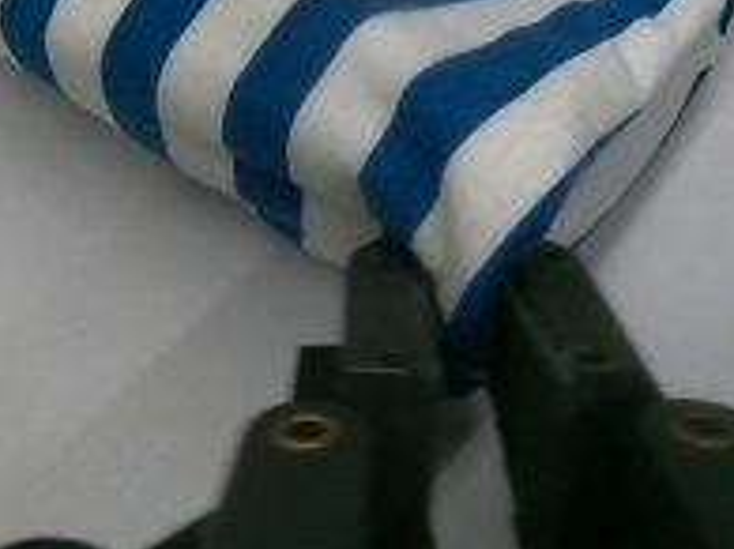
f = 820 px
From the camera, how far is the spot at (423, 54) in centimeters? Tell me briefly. Estimated at 9.3 cm.
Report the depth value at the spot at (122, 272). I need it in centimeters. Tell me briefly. The spot at (122, 272) sits about 12.1 cm away.
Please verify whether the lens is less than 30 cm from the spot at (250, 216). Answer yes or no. Yes
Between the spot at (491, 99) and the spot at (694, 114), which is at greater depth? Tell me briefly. The farther one is the spot at (694, 114).
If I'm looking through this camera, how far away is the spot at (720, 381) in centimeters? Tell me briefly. Roughly 11.7 cm from the viewpoint.
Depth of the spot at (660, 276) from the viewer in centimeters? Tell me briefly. I'd estimate 12.4 cm.
